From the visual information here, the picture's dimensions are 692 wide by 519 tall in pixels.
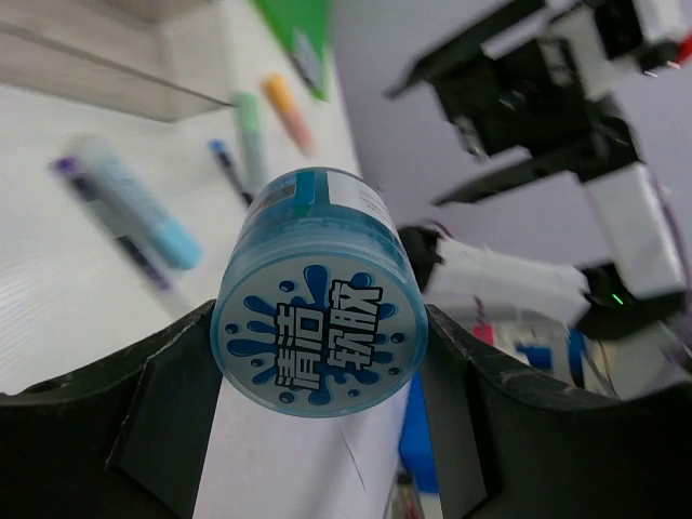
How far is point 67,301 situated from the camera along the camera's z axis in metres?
0.26

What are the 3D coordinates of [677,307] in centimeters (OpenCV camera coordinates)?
(39.3, 5.1, 48.6)

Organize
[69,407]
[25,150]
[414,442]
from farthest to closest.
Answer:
[414,442] → [25,150] → [69,407]

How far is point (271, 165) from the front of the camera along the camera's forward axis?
0.52 metres

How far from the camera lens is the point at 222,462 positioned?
365 millimetres

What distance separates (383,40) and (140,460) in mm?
771

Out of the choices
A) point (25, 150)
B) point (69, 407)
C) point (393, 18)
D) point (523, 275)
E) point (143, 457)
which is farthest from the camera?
point (393, 18)

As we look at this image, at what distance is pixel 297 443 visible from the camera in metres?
0.49

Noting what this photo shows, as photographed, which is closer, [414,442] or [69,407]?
[69,407]

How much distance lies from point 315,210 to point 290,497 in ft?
1.42

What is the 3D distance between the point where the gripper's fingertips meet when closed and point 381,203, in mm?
46

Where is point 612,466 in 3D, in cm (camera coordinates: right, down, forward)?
(3.0, 2.2, 4.6)

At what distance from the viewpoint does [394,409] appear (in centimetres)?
87.2

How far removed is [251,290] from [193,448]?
0.144ft

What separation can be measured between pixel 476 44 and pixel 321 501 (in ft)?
1.72

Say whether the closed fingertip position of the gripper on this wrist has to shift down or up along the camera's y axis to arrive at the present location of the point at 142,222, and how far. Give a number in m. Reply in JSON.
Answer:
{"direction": "up", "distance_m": 0.047}

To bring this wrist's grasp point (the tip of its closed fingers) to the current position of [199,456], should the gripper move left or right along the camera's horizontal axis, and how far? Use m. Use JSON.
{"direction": "left", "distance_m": 0.033}

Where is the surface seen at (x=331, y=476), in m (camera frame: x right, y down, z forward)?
(-0.009, 0.284, 0.563)

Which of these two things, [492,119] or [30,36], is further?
[492,119]

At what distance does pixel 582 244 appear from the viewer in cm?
80.1

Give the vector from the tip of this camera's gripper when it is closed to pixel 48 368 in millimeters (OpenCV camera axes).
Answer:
(-163, 44, 95)

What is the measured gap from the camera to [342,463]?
0.60 metres

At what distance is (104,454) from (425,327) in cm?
8.3

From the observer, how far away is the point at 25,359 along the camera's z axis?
0.23m

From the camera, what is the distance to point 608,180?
41.8 cm

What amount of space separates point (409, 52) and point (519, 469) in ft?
2.52

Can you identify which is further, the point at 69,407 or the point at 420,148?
the point at 420,148
